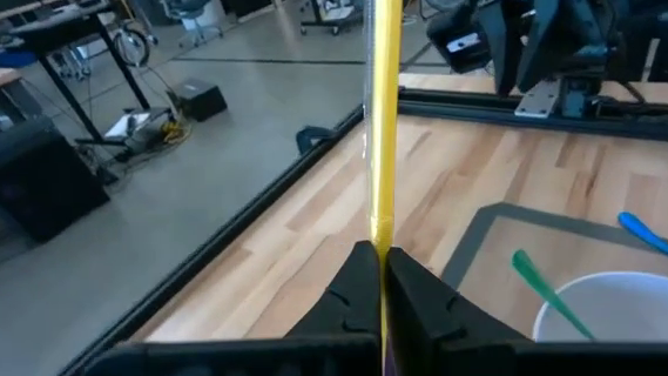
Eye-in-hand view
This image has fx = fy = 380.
Prompt: Looking at this photo, what's the depth of the spot at pixel (587, 35)? Reply in plain English.
Response: The spot at pixel (587, 35) sits about 0.302 metres away.

Prompt: Please report the distance between the lens and the spot at pixel (407, 263). Reply in plain English.
Response: 0.090 metres from the camera.

Prompt: What distance separates the spot at pixel (319, 65) from the camera? Reply in plain English.
Response: Approximately 3.700 metres.

Prompt: The spot at pixel (225, 158) is how far from the camera? Reply in plain English.
Response: Estimated at 2.670 metres.

Prompt: I need the actual distance from the spot at pixel (319, 65) to the spot at pixel (527, 131), not the on-screen one. Reply in plain English.
Response: I get 3.285 metres.

Prompt: What's the distance to the spot at pixel (600, 197) from the camera position? Reply in plain English.
Response: 0.480 metres from the camera.

Prompt: How far does the camera sit from the spot at pixel (574, 180)? Reply in plain English.
Response: It's 0.517 metres away.

